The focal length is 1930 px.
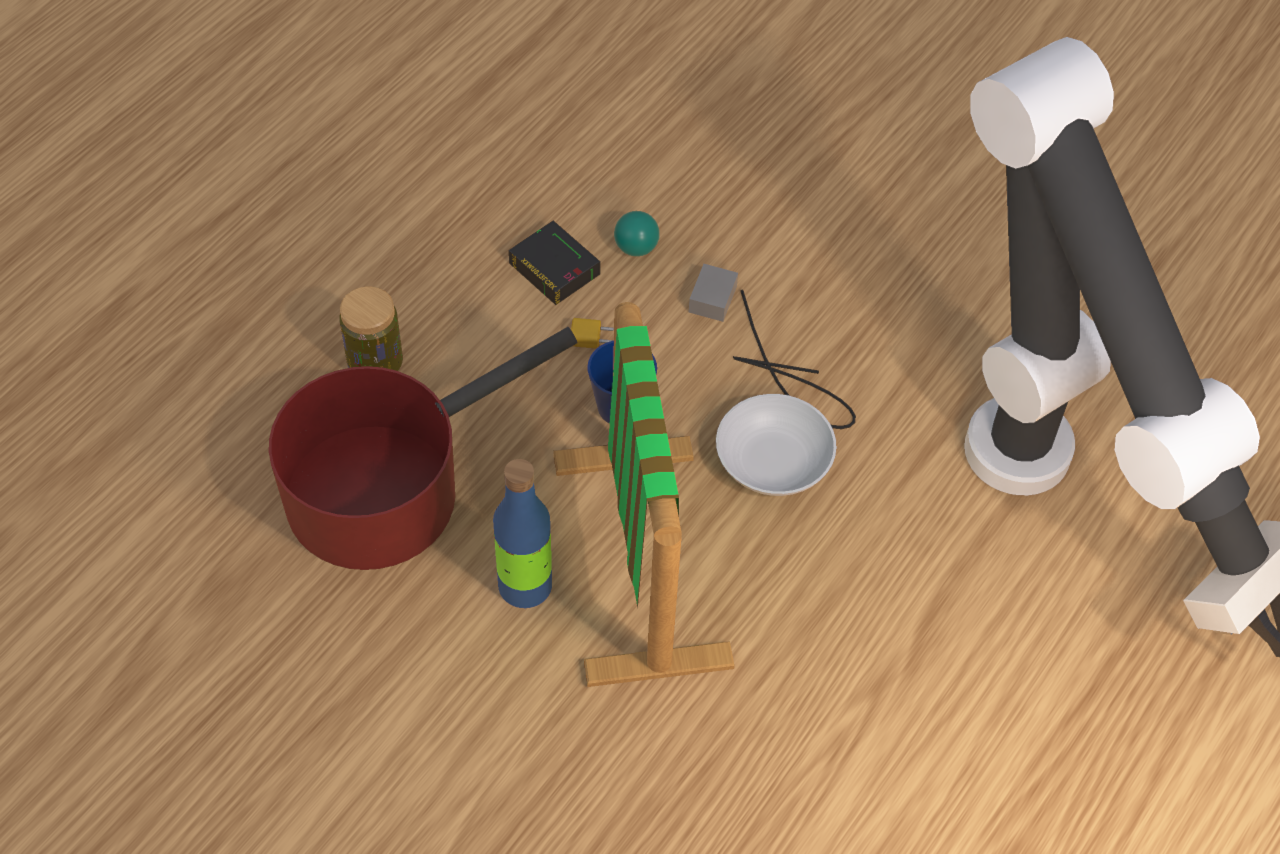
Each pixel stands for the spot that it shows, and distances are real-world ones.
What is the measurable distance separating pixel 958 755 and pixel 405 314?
2.786ft

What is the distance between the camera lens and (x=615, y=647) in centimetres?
210.3

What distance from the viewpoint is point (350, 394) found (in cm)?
219.9

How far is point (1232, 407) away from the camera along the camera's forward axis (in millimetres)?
1881

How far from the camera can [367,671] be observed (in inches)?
81.87

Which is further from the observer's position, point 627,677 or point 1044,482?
point 1044,482

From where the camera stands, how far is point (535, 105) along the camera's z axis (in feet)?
8.383

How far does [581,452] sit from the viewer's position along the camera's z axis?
223.1cm

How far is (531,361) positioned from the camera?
7.070 feet

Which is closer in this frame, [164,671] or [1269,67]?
[164,671]

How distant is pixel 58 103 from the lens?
2538mm

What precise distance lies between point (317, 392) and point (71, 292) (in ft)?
1.327

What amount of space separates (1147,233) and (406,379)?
0.972m

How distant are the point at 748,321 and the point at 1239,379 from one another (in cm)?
59.5

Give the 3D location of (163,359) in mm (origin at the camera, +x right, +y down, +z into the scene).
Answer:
(-570, -81, 2307)

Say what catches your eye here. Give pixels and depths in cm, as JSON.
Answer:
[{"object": "bowl", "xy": [776, 444], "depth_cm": 225.3}, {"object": "block", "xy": [713, 292], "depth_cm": 235.0}]

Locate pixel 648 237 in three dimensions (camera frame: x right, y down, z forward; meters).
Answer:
(0.010, -0.233, 2.374)

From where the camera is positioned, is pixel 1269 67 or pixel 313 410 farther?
pixel 1269 67
